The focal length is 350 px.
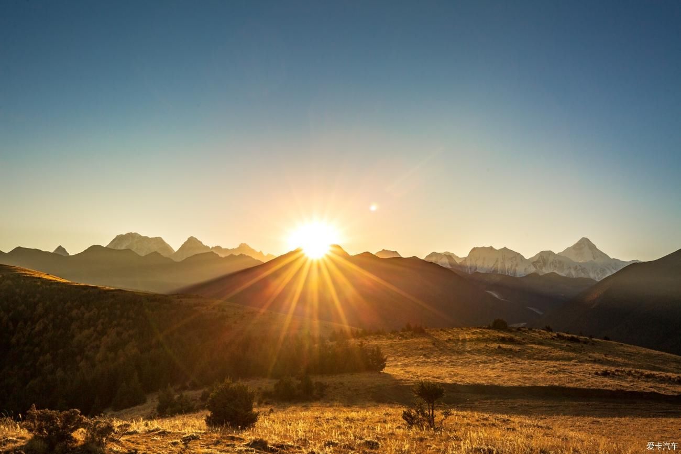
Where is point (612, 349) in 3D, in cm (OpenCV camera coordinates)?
(3452, 1561, 4425)

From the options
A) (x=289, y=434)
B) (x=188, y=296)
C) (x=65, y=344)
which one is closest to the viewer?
(x=289, y=434)

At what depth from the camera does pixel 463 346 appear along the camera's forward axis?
41188mm

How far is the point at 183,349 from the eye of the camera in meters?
35.9

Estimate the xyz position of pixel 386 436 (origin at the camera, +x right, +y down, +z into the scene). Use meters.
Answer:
(1.66, 7.52, 12.48)

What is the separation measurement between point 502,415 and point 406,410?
6174 mm

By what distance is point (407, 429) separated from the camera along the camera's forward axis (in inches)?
551

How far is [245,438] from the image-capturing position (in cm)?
1070

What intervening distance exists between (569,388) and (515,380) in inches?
135

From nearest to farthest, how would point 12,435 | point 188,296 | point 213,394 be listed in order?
point 12,435 < point 213,394 < point 188,296

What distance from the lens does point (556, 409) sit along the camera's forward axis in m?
20.8

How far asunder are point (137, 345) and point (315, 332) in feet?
68.2

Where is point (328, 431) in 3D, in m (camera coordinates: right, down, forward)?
(-0.46, 7.58, 12.93)

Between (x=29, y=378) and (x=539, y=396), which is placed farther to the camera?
(x=29, y=378)

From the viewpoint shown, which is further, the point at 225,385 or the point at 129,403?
the point at 129,403

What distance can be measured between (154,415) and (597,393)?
28.8 meters

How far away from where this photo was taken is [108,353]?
33.4 meters

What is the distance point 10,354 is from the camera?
106 ft

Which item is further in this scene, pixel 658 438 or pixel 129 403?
pixel 129 403

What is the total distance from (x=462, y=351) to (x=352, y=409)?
23135 millimetres

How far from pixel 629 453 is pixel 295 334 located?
1411 inches

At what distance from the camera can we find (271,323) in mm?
47719

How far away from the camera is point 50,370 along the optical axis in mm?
30266
